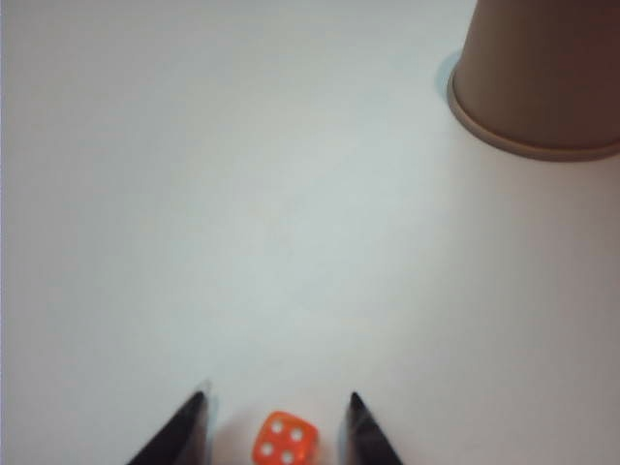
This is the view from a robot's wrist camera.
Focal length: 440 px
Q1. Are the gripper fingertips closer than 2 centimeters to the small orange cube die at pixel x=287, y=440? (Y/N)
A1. Y

